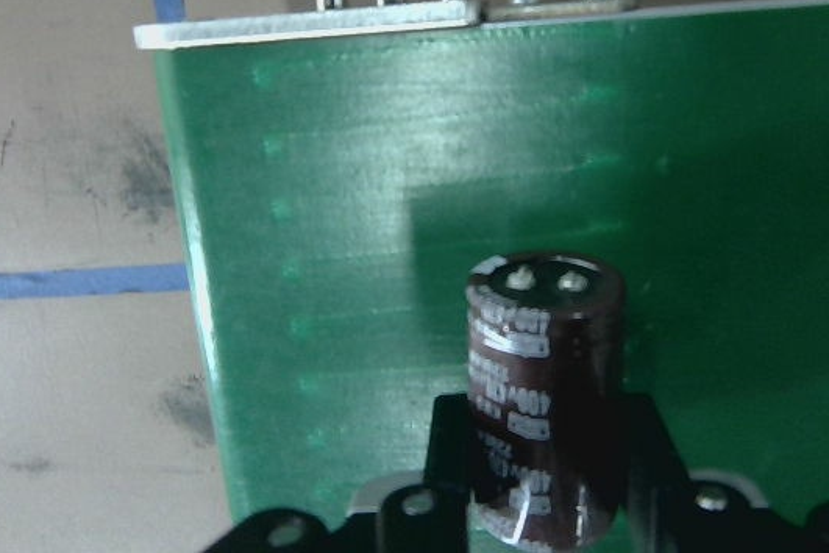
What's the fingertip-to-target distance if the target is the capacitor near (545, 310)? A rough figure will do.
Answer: approx. 0.05 metres
